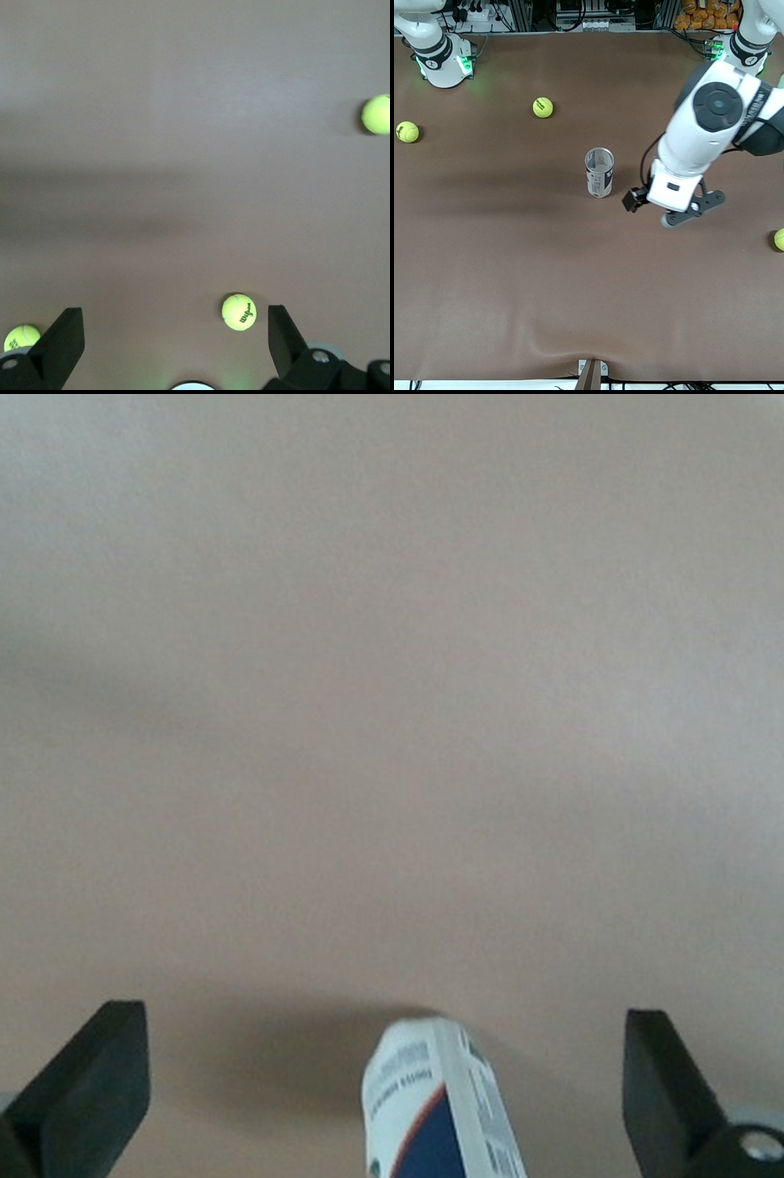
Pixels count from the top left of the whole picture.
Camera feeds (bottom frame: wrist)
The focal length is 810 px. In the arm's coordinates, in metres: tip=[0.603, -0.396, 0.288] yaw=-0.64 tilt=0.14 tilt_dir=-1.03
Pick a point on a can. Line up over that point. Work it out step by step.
Can: at (443, 1139)
Spot straight below the gripper: (355, 790)
Offset right in the picture: about 0.031 m
Offset up in the picture: about -0.138 m
Picture right, in the arm's axes = (cos(yaw), sin(yaw)) = (cos(-0.64), sin(-0.64)) = (0.802, -0.597)
Picture up, in the arm's axes = (-sin(yaw), cos(yaw)) = (0.597, 0.802)
Move = offset right * picture right + offset up * picture up = 0.031 * (0.802, -0.597) + (-0.138) * (0.597, 0.802) = (-0.058, -0.129) m
Goal = tip + move = (0.603, -0.396) + (-0.058, -0.129) = (0.545, -0.525) m
Length of the move = sqrt((-0.058)^2 + (-0.129)^2) = 0.141 m
Lined up before the move (within 0.02 m)? 0.141 >= 0.02, so no
